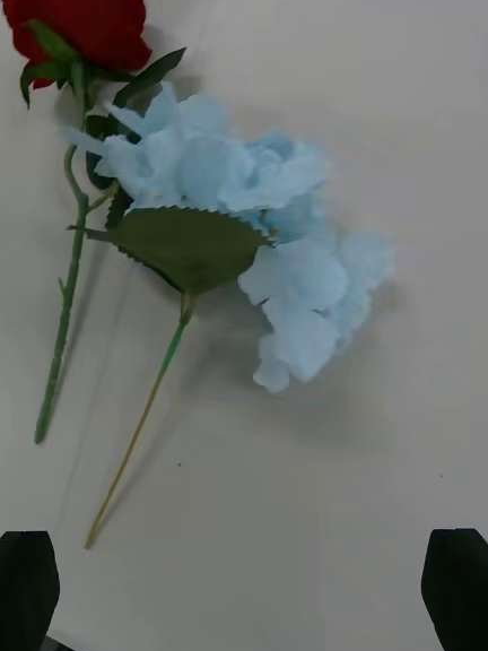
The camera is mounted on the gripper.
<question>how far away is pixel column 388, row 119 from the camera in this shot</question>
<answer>Maybe 268 millimeters.</answer>
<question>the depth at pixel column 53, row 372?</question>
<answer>307 millimeters, roughly.</answer>
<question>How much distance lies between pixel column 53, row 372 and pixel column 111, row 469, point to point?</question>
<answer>79 millimeters or so.</answer>
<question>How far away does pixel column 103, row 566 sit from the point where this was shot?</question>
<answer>Roughly 297 millimeters from the viewpoint.</answer>
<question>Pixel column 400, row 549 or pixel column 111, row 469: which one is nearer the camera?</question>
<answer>Pixel column 400, row 549 is nearer the lens.</answer>
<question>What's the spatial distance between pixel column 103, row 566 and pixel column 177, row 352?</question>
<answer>Looks like 156 millimeters.</answer>
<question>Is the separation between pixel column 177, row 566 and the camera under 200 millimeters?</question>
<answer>no</answer>
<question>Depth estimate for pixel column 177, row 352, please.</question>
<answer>It's about 291 millimeters away.</answer>
